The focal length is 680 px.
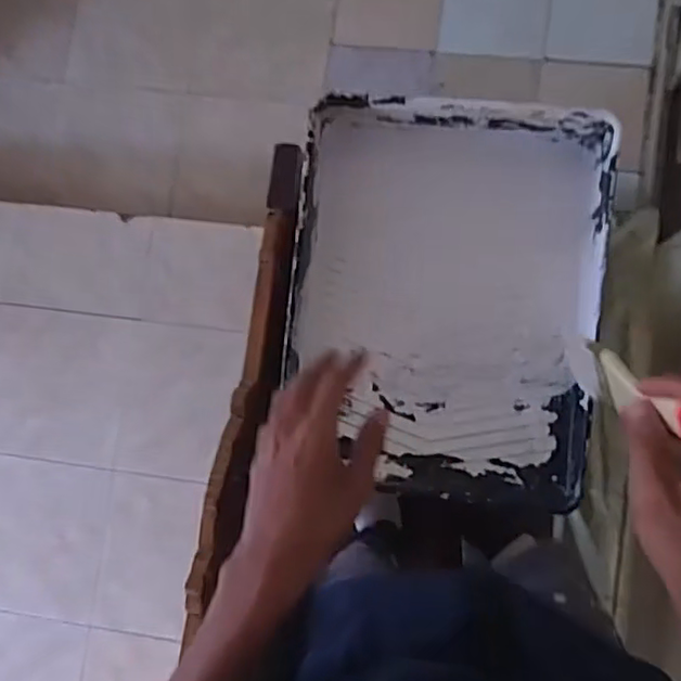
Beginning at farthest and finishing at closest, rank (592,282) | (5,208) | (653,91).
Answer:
(5,208) → (653,91) → (592,282)

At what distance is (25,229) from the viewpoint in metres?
1.88

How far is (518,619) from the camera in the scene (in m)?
0.49

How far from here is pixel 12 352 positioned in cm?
180.5

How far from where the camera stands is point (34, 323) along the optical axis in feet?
5.94

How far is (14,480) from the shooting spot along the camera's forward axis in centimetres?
176.8

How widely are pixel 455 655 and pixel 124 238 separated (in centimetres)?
157.6

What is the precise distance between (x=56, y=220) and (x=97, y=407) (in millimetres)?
521

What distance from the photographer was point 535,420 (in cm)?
62.6

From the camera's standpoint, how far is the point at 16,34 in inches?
79.70

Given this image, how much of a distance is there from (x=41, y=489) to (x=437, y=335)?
4.803 feet

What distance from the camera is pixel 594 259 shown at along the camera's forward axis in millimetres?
597

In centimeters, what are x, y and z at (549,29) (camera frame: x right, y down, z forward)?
(54.5, -81.2, 178.8)

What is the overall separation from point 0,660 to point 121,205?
4.073 ft

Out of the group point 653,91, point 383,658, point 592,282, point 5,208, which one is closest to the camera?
point 383,658

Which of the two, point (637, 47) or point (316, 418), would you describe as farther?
point (637, 47)

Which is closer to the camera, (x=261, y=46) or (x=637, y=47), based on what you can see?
(x=637, y=47)

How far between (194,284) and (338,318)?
118.4 centimetres

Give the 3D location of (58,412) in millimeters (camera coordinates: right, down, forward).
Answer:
(-724, 185, 1754)

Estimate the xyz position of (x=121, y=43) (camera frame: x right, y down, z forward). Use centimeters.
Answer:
(-65.2, -88.5, 204.1)

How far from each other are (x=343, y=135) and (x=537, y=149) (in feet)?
0.62

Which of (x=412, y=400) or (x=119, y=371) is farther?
(x=119, y=371)

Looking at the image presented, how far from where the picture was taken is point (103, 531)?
1750mm
